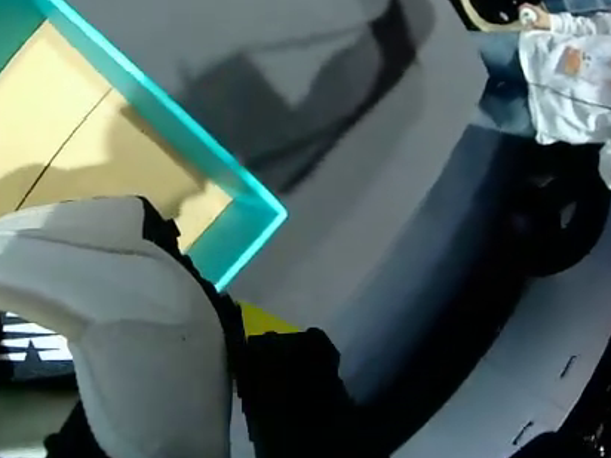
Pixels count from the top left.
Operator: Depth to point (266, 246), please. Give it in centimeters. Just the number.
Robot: 44.8
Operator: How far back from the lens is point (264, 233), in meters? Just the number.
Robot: 0.290
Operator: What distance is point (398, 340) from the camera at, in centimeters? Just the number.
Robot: 185.5
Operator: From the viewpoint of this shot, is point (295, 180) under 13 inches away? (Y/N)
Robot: N
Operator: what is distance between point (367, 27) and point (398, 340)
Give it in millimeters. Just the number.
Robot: 1817
